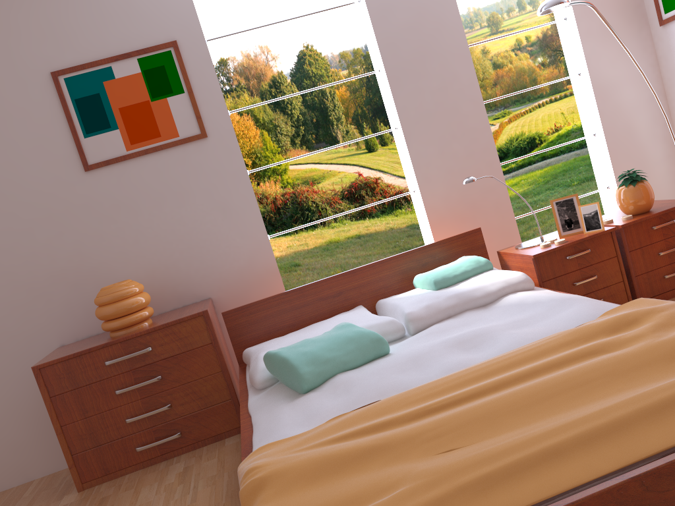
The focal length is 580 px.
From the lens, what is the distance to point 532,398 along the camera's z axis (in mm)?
1472

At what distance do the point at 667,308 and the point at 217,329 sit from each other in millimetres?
1954

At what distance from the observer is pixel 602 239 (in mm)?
2757

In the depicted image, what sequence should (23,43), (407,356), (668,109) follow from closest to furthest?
(407,356)
(23,43)
(668,109)

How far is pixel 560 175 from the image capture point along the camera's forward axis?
209 inches

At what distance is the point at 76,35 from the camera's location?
9.69ft

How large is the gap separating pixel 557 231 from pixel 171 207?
204cm

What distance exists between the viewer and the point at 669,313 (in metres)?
1.72

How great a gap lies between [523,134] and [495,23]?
3.31ft

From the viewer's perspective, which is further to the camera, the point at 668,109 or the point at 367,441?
the point at 668,109

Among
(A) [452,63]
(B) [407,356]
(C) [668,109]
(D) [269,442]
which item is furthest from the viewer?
(C) [668,109]

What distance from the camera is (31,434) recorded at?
3.02 m

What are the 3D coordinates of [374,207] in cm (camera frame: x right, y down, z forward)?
(34, -42, 540)

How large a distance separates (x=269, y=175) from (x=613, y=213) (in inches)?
118

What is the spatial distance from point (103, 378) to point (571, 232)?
233 cm

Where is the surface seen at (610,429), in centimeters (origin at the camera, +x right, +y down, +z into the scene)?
(58, 38, 124)

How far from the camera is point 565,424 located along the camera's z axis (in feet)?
4.27

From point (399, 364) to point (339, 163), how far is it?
11.4ft

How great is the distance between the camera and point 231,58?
16.7 ft

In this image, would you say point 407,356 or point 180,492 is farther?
point 180,492

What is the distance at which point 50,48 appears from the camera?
116 inches

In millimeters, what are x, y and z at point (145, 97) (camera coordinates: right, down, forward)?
(-993, -806, 3021)

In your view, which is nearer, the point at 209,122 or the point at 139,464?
the point at 139,464
